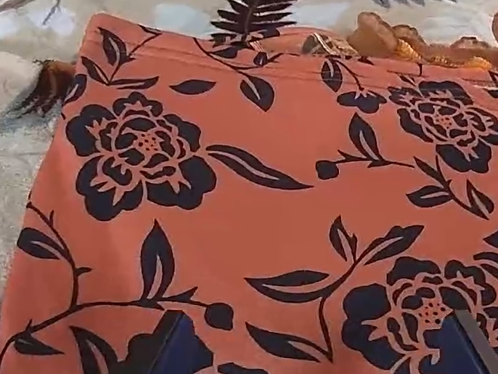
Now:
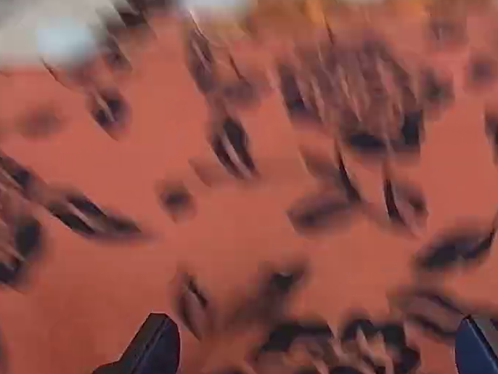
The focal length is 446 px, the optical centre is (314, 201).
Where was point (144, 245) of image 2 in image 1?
[297, 191]
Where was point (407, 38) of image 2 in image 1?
[477, 88]
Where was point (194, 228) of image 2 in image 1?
[335, 186]
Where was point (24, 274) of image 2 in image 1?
[190, 197]
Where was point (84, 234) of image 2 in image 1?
[244, 175]
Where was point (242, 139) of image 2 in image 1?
[369, 134]
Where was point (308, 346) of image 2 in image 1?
[424, 278]
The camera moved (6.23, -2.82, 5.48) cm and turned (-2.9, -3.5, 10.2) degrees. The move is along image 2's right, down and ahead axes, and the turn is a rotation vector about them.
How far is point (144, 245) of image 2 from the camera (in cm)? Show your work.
In image 1: (297, 191)
Lens distortion: too large to triangulate
Estimated depth ~ 14.2 cm
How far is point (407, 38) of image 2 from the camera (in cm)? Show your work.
In image 1: (477, 88)
Lens distortion: too large to triangulate
Estimated depth ~ 20.9 cm
